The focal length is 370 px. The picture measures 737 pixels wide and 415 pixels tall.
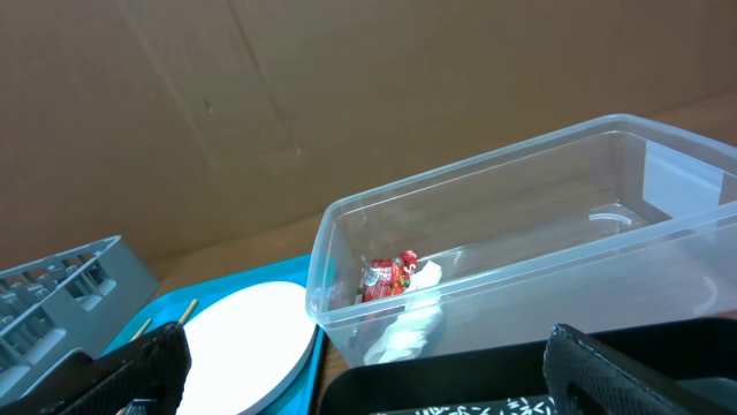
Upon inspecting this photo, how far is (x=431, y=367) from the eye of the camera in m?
0.267

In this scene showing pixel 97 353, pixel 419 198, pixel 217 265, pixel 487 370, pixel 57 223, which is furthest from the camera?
pixel 57 223

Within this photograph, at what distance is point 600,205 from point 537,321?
0.212m

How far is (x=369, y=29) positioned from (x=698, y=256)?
1.497 ft

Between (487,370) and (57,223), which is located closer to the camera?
(487,370)

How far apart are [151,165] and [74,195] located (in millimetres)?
168

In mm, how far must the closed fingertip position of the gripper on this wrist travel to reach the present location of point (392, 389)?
213

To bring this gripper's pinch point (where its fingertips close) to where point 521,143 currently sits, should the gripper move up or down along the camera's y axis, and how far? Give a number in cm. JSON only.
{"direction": "up", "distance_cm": 10.1}

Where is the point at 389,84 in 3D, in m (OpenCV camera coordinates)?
(0.037, -0.182, 0.562)

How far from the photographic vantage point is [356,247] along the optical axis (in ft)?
1.383

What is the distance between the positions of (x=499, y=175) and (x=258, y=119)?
0.380 m

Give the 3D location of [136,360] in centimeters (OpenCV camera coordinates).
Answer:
(-4.6, 3.1, 7.5)

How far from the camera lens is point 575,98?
563mm

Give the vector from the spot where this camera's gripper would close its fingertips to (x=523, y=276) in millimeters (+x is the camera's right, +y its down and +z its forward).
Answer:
(102, 10, 145)

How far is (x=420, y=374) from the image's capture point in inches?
10.67

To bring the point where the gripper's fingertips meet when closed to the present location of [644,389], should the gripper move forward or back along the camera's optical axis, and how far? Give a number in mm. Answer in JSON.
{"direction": "back", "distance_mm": 32}

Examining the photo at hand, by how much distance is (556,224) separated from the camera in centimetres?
41.5

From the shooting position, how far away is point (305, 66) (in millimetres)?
554

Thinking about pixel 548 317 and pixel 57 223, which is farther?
pixel 57 223

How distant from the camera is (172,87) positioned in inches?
22.51

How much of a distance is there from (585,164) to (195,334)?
477 mm

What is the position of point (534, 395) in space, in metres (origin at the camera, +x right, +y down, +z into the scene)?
(0.118, 0.132, 0.257)

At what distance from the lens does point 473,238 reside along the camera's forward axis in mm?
436

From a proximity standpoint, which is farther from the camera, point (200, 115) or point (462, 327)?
point (200, 115)

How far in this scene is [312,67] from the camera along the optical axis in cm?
55.4

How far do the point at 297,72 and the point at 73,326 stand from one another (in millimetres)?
450

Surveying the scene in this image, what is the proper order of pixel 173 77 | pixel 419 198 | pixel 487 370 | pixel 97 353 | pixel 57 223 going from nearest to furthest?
pixel 487 370 → pixel 419 198 → pixel 97 353 → pixel 173 77 → pixel 57 223
